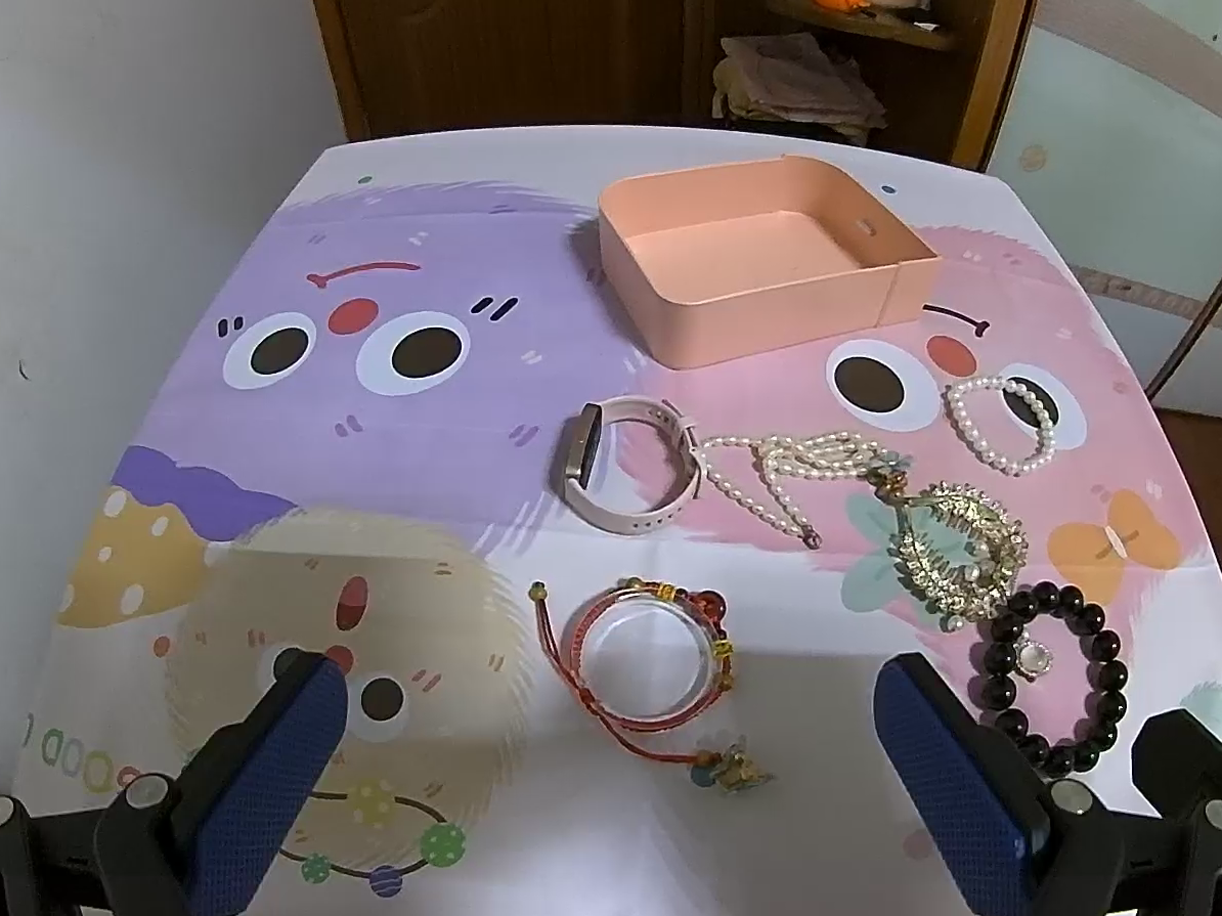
> Tell me: the peach box or the watch, which is nearer the camera?
The watch.
> How broad is the watch?
Approx. 0.063 metres.
> How far apart are the peach box seen at (751, 256) and the watch seen at (626, 408) in real space, point to point?
Approx. 0.160 metres.
